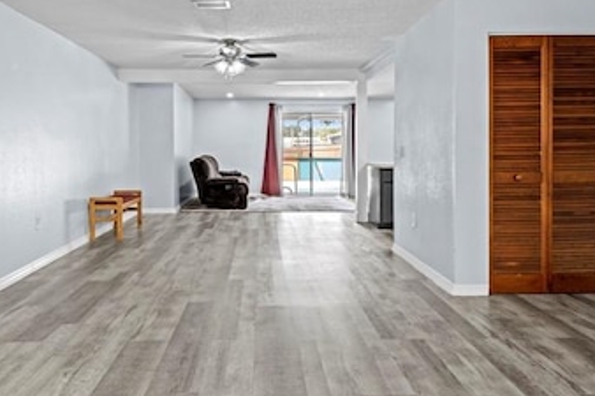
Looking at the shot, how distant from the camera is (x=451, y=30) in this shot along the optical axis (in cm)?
430

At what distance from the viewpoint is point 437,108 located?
15.3 feet

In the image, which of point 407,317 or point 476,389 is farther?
point 407,317

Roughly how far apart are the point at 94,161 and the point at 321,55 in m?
3.25

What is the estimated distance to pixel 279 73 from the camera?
8111 millimetres

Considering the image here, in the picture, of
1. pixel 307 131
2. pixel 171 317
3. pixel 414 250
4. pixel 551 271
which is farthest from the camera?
pixel 307 131

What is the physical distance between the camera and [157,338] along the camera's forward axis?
331cm

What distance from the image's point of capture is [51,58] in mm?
5399

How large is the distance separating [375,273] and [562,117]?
2028 mm

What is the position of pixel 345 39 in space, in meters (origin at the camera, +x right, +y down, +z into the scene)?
(0.52, -1.75, 5.96)

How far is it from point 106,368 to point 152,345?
0.36 meters

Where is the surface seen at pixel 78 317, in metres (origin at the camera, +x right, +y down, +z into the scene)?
(-1.50, 0.81, 3.72)

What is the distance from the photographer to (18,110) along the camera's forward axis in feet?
15.2

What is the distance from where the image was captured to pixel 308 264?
216 inches

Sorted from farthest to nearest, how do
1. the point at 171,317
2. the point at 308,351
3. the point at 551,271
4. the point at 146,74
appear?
the point at 146,74
the point at 551,271
the point at 171,317
the point at 308,351

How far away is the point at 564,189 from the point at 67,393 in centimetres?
379

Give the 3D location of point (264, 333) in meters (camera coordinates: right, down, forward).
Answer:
(-0.21, 0.82, 3.43)

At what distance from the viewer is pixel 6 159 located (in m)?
4.44

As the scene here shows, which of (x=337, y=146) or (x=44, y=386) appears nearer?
(x=44, y=386)

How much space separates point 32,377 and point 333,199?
9799 mm

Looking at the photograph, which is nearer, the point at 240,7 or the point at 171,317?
the point at 171,317

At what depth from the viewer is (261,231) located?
761cm

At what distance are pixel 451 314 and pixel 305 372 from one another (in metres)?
1.46
